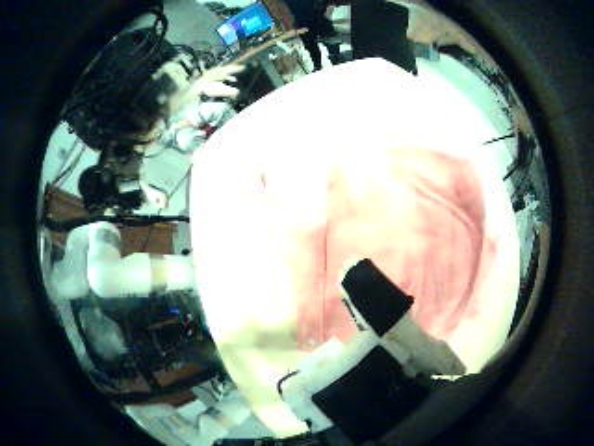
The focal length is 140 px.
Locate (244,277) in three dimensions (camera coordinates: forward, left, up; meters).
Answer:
(0.243, 0.091, -0.110)

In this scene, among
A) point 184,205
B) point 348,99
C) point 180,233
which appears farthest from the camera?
point 184,205

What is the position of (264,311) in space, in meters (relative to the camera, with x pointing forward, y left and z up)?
(0.216, 0.049, -0.161)

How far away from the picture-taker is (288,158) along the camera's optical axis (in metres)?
0.231

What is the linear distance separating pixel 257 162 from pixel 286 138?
0.082 m

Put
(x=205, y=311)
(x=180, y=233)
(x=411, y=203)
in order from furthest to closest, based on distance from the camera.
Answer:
1. (x=180, y=233)
2. (x=205, y=311)
3. (x=411, y=203)

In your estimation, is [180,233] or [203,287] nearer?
[203,287]

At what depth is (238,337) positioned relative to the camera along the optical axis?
0.734 ft

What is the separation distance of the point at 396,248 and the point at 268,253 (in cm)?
18.8

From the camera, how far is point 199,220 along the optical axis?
331 mm

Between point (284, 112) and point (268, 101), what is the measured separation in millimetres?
110

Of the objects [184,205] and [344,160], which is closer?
[344,160]

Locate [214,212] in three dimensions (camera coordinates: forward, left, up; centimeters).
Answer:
(31.0, 18.8, 1.6)

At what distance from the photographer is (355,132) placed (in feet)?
0.615

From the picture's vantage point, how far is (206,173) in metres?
0.362

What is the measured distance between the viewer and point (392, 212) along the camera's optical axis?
0.402 feet

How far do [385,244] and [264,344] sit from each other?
0.872 feet

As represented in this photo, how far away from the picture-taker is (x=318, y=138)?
212mm

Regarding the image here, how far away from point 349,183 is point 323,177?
0.177 feet

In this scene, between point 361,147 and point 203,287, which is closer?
point 361,147

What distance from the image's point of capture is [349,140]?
18.8 cm

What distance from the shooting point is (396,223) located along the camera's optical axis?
119 mm

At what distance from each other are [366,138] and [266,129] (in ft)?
0.775
